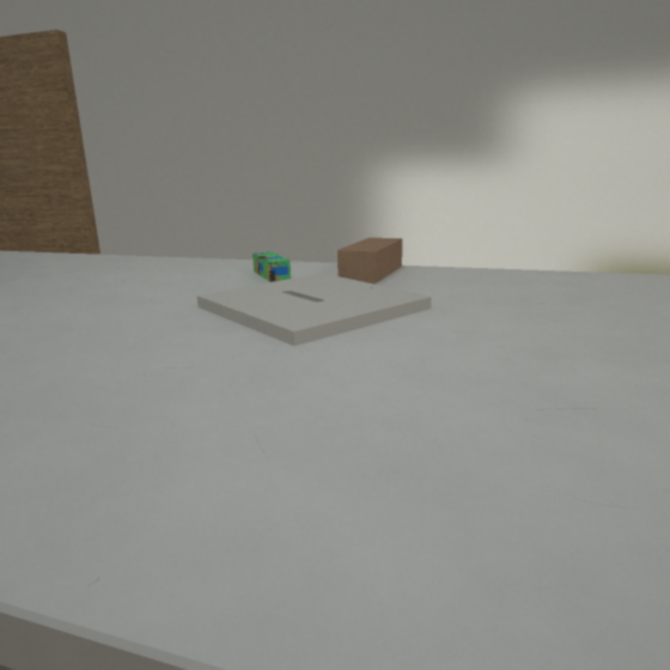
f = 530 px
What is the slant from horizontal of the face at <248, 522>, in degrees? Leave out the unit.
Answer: 0
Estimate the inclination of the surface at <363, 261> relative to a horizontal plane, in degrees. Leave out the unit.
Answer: 90
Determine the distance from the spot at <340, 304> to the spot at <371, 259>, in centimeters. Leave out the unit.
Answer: 15.7
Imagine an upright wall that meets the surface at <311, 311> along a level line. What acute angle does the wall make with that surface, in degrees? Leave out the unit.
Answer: 90
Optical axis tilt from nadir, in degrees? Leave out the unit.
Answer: 72
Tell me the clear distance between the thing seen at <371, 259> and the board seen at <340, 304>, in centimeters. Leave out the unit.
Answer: 1.9
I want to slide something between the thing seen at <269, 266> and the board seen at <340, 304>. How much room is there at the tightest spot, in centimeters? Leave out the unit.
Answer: 4.5
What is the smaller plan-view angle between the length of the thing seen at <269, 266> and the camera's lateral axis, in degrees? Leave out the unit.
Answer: 67
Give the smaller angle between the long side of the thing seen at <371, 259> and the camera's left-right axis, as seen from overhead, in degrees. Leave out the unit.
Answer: 68
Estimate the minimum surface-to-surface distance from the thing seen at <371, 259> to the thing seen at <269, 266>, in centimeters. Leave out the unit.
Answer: 6.4
